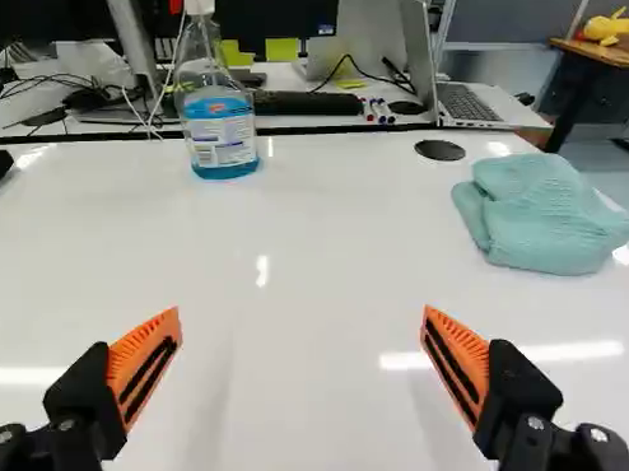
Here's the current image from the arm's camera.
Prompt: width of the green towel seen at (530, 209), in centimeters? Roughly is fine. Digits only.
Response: 19

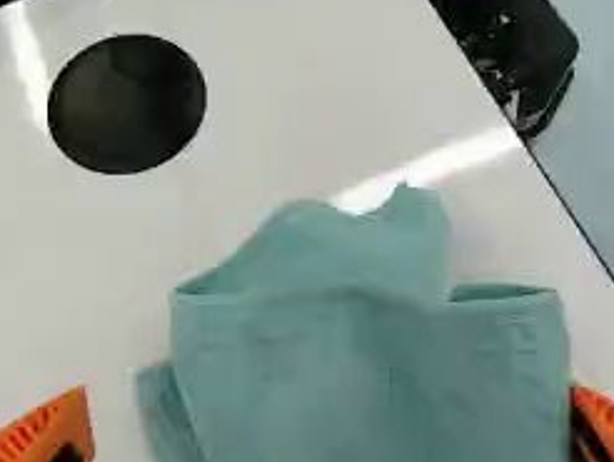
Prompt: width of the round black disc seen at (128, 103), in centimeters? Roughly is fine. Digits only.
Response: 9

